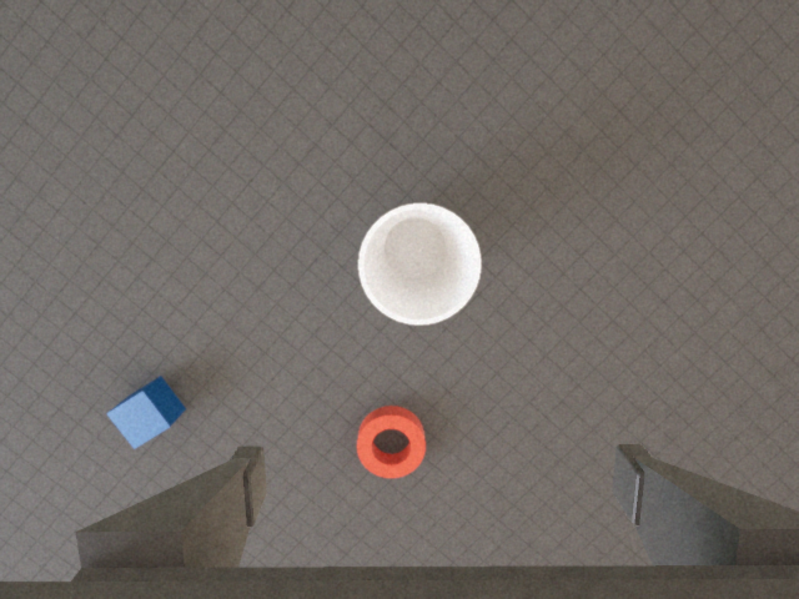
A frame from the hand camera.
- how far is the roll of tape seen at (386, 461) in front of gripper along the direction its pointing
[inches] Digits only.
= 11.2
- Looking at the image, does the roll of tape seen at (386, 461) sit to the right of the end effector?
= No.
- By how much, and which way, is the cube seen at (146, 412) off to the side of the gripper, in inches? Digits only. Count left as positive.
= 8.0
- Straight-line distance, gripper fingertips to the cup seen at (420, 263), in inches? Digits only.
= 11.7
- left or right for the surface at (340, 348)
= left
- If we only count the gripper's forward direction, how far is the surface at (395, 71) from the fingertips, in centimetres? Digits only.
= 30.6
